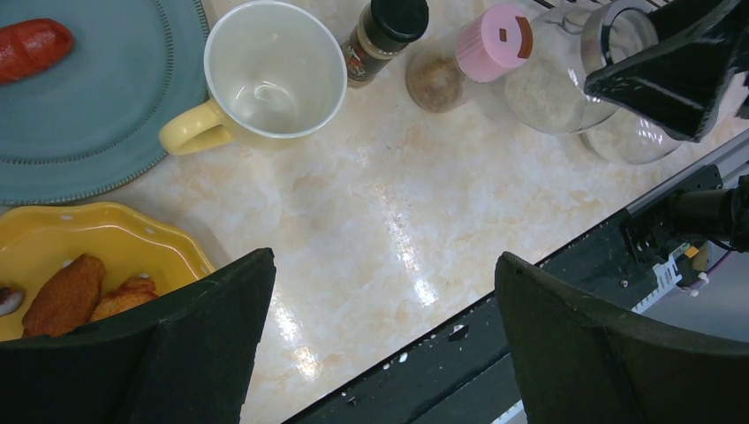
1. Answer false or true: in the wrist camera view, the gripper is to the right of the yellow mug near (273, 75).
True.
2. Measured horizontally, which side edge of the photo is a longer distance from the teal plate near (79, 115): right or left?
Right.
